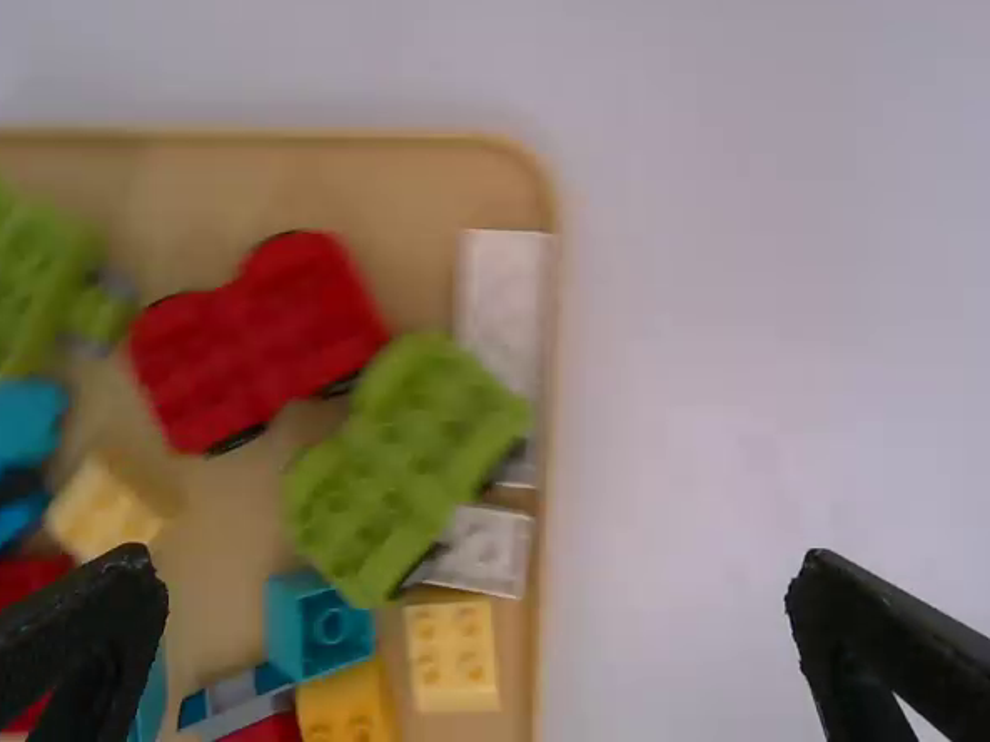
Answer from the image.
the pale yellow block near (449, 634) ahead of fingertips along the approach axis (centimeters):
9.7
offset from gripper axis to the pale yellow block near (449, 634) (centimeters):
0.8 left and 12.6 down
